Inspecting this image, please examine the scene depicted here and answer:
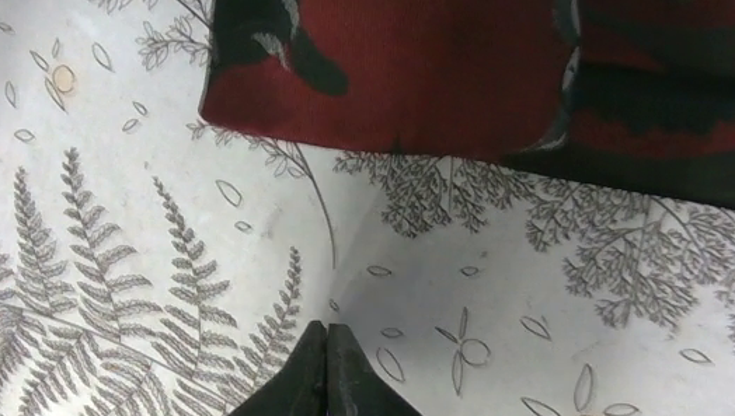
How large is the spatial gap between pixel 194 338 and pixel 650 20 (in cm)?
12.9

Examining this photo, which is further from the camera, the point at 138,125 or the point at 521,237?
the point at 138,125

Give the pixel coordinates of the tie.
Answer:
(575, 62)

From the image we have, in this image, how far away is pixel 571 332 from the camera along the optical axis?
13.6 cm

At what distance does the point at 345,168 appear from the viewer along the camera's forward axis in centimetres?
14.7

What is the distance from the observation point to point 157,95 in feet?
0.519

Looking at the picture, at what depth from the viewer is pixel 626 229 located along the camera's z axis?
132mm

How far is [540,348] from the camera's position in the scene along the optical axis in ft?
0.452

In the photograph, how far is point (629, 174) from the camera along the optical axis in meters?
0.125

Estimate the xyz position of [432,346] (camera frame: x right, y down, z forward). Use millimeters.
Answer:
(15, 33, 144)

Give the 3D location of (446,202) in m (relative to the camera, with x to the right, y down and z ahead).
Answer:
(0.018, -0.001, 0.141)

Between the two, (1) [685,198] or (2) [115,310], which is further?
(2) [115,310]

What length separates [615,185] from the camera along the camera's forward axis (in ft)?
0.421

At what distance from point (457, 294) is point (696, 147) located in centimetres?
5.7

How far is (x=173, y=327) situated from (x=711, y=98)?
0.137 meters

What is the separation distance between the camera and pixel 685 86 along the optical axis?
12.0 cm

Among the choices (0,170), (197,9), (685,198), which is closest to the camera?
(685,198)

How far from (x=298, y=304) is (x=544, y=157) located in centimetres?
6.8
